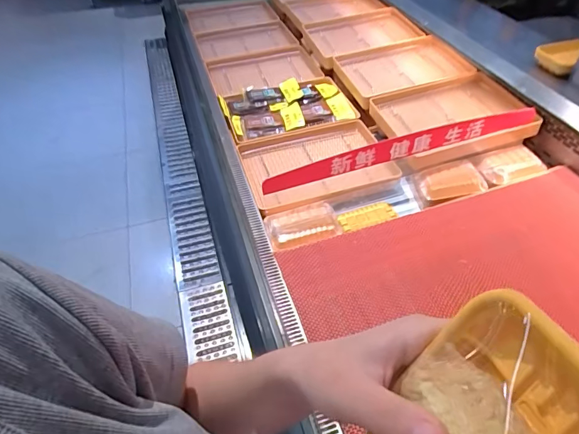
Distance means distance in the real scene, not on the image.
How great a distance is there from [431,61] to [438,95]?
27.8 centimetres

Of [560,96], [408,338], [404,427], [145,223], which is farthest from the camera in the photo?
[145,223]

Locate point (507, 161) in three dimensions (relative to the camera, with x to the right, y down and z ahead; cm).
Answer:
(58.1, -14.8, 106.0)

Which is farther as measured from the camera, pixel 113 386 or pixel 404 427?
pixel 113 386

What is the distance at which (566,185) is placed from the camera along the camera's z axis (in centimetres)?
100.0

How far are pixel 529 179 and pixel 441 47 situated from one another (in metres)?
0.662

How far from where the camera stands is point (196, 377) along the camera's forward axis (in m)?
0.364

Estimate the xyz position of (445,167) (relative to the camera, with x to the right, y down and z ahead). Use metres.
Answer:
(0.423, -0.135, 1.087)

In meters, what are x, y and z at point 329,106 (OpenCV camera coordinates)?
(0.133, -0.362, 1.345)

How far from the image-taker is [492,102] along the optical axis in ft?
4.042

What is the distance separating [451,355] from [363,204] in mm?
895

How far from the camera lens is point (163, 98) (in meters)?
2.739

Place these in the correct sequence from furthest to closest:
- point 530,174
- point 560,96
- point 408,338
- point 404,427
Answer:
point 530,174
point 560,96
point 408,338
point 404,427

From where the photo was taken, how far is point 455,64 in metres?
1.444

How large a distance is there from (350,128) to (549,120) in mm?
556

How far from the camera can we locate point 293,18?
1.821m

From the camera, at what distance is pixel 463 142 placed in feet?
3.387

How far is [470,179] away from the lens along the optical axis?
103.8 cm

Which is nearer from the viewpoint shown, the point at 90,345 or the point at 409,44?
the point at 90,345

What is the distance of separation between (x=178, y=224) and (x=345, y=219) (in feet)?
3.675

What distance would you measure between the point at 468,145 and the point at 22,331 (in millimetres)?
1071

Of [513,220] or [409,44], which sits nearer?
[513,220]

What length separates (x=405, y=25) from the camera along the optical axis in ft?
5.012
